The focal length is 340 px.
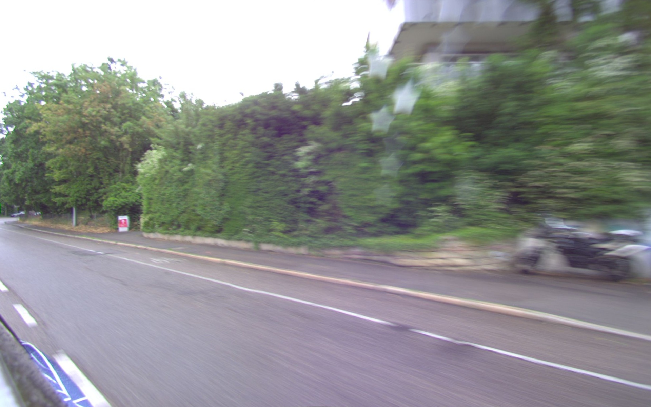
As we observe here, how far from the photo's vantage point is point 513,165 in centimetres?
775

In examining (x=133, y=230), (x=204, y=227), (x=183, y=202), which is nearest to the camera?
(x=204, y=227)

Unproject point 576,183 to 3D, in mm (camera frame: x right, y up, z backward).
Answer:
(5670, 405, -7482)

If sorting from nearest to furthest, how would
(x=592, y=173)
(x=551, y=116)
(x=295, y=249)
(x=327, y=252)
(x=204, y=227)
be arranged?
(x=592, y=173) < (x=551, y=116) < (x=327, y=252) < (x=295, y=249) < (x=204, y=227)

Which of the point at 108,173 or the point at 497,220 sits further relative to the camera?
the point at 108,173

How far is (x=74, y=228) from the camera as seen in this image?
2988 centimetres

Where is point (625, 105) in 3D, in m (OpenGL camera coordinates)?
(7.24, 2.23, -8.03)

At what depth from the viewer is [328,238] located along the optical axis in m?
10.1

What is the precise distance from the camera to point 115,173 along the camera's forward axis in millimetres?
27945

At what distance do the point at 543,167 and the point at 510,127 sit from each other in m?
1.18

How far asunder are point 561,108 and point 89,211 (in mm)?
39477

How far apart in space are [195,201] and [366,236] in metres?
9.10

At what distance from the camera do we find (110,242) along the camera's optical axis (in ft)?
56.8

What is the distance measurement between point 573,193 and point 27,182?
47.6 m

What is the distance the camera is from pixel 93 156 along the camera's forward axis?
81.1 feet

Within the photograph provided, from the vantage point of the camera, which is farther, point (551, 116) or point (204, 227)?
point (204, 227)

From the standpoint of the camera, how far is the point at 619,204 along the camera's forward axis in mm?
7233

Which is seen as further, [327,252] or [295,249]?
[295,249]

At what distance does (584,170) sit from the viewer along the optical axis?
294 inches

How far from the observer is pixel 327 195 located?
10.4 m

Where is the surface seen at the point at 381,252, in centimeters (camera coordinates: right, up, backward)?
(160, -126, -879)

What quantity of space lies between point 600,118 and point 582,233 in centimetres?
262

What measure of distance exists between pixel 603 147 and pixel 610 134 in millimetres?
306
